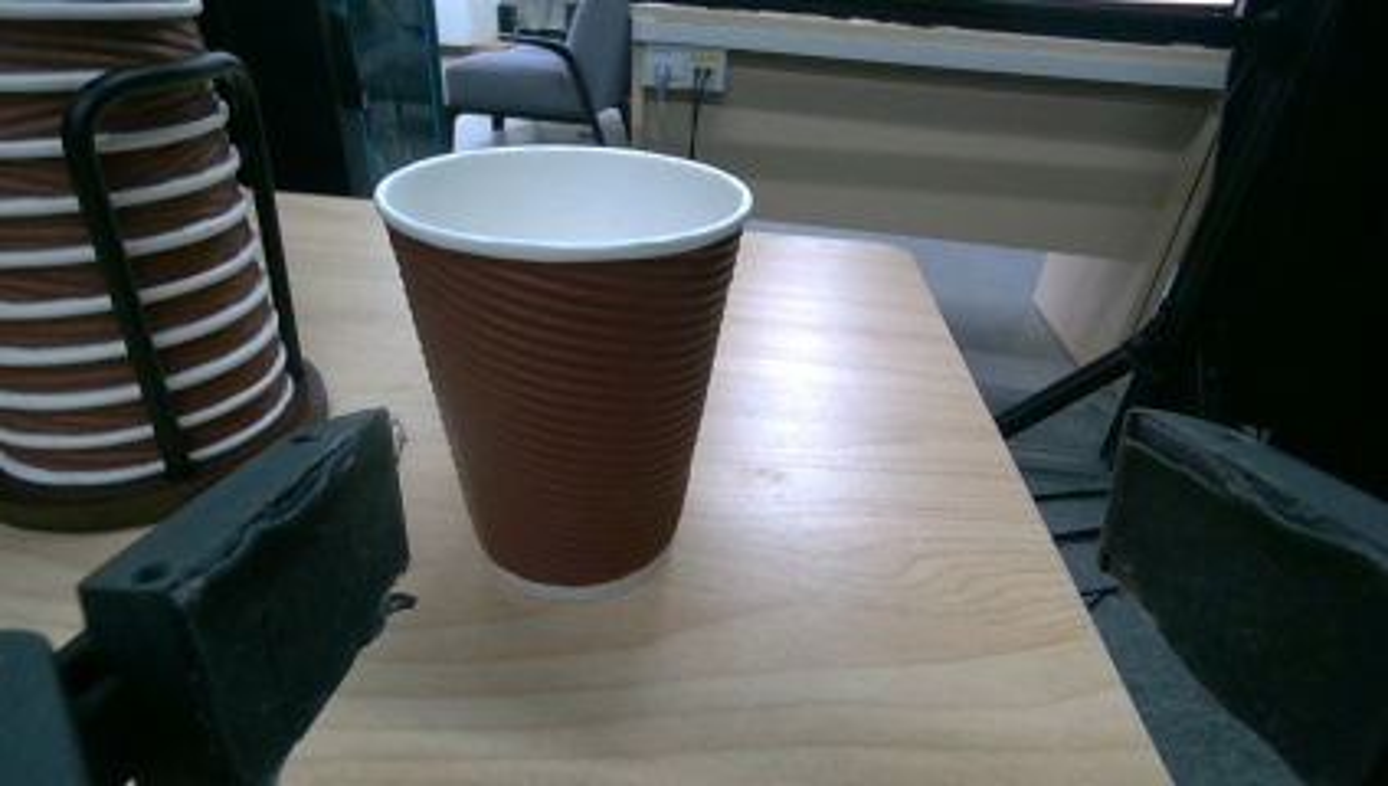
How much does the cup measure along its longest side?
Around 11.9 cm
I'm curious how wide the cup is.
Around 7.0 cm
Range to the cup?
Around 15.3 cm
